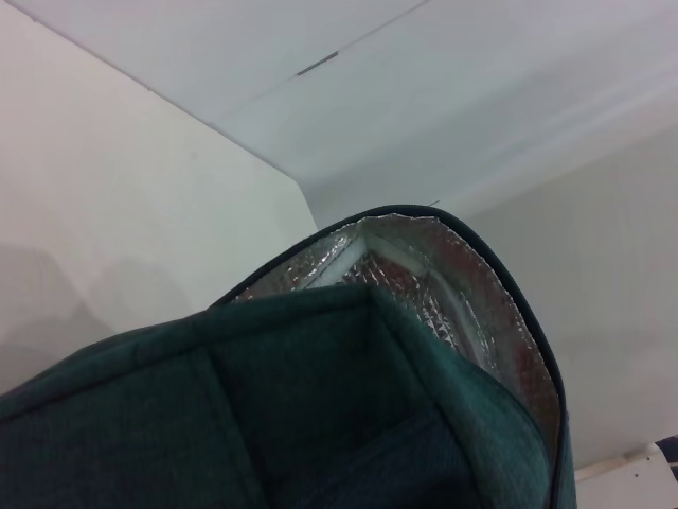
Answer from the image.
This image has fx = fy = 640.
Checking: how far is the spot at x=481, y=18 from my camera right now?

0.604 metres

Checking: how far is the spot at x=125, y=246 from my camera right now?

0.391 metres

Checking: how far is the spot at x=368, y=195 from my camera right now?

1.025 metres

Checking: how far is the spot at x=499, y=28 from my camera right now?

0.635 metres

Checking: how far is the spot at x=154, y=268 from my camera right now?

0.411 metres

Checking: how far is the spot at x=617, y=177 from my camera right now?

1.352 metres

